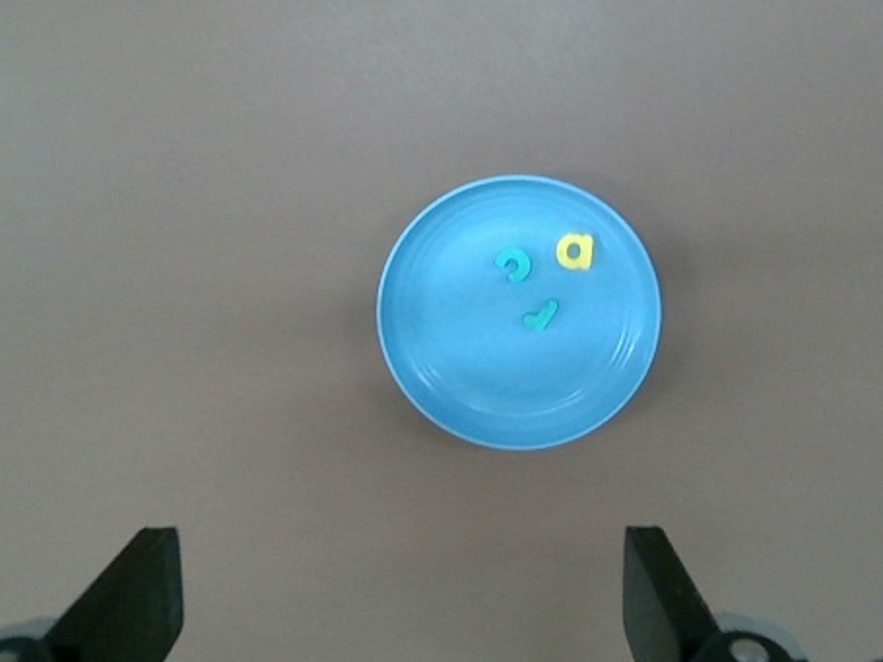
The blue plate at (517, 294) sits 54 centimetres from the camera.
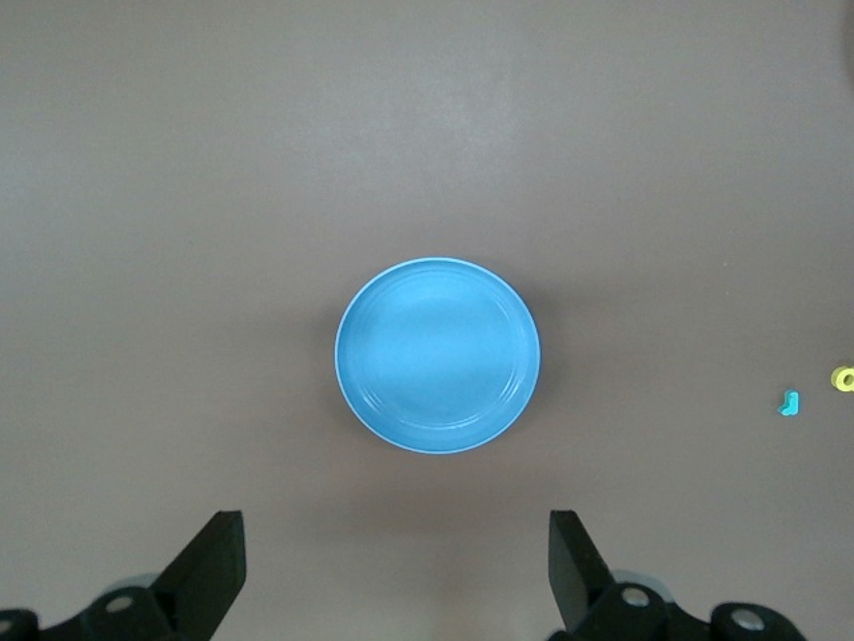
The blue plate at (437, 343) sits 51 centimetres from the camera.
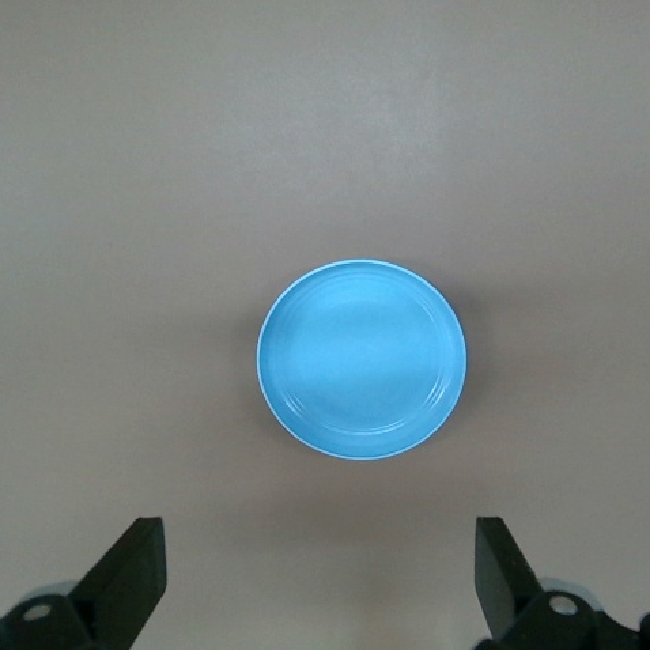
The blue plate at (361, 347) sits 51 centimetres from the camera.
